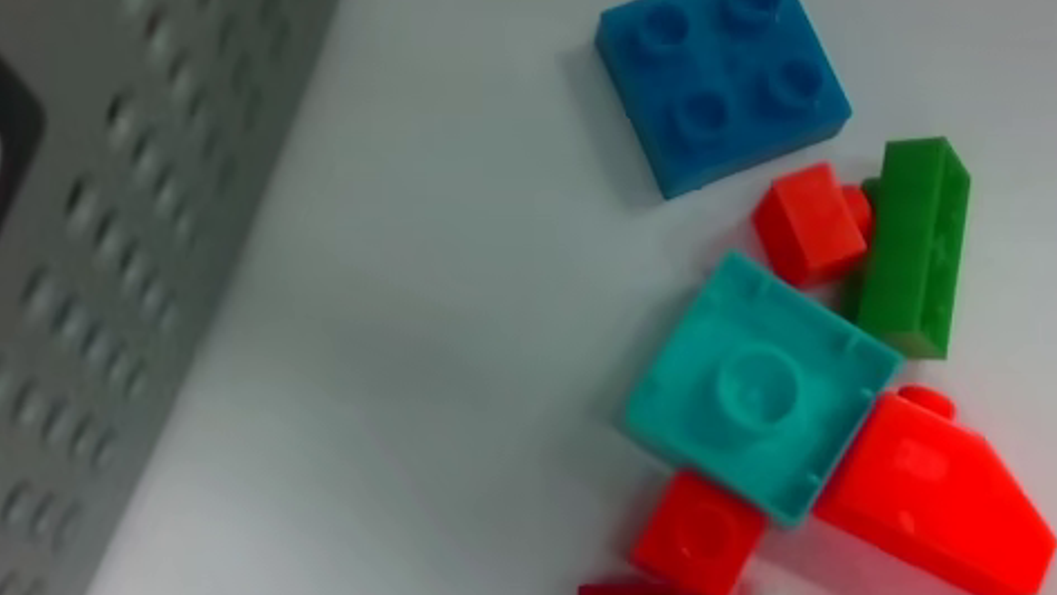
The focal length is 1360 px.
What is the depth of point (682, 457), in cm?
20.5
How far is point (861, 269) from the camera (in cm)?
21.3
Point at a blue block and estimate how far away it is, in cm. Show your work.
Position in the image: (727, 88)
Edge pixels: (629, 113), (813, 31)
Apparent size = √((813 - 629)² + (113 - 31)²) = 201 px
Actual size ≈ 3.2 cm
Depth = focal length · actual size / apparent size = 1360 · 3.2 / 201 = 21.7 cm
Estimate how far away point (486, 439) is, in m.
0.21
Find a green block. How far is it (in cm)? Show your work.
Position in the image: (921, 195)
Edge pixels: (900, 350), (929, 140)
Apparent size = √((929 - 900)² + (350 - 140)²) = 212 px
Actual size ≈ 3.2 cm
Depth = focal length · actual size / apparent size = 1360 · 3.2 / 212 = 20.5 cm
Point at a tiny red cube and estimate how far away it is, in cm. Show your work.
Position in the image: (702, 531)
Edge pixels: (653, 512), (745, 563)
Apparent size = √((745 - 653)² + (563 - 512)²) = 105 px
Actual size ≈ 1.5 cm
Depth = focal length · actual size / apparent size = 1360 · 1.5 / 105 = 19.4 cm
